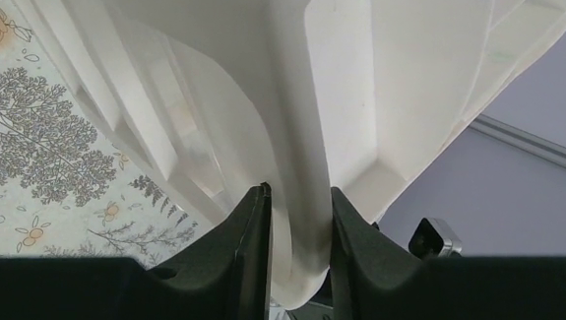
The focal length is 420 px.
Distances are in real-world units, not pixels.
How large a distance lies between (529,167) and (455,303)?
86.4cm

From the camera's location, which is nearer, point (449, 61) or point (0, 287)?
point (0, 287)

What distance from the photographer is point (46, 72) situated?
0.982 ft

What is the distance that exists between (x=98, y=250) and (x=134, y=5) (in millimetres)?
335

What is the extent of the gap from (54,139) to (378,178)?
0.796ft

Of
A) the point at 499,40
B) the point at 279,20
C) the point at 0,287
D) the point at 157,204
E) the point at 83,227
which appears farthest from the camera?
the point at 157,204

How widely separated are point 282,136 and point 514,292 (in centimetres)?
7.7

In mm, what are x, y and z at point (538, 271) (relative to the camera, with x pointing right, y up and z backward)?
(20, -9, -33)

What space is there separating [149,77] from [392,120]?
122 millimetres

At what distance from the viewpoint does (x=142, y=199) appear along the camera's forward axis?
40.6 cm

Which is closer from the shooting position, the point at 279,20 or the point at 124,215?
the point at 279,20

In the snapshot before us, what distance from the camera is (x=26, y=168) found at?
32.1 centimetres

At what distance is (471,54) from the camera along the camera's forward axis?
163 millimetres

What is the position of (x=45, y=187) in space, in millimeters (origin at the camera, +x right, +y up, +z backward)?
(-183, -21, -338)

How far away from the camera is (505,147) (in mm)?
803

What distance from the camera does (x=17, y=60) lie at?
0.284 metres

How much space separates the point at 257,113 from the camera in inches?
4.48

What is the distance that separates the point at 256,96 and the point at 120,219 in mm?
338

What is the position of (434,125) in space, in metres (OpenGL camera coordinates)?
(0.074, 0.017, -0.203)

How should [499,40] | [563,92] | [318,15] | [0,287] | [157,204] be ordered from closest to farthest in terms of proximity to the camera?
[0,287] → [318,15] → [499,40] → [157,204] → [563,92]

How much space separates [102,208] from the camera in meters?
0.382

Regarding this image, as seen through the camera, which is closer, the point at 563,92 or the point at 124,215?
the point at 124,215

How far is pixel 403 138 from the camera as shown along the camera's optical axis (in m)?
0.223
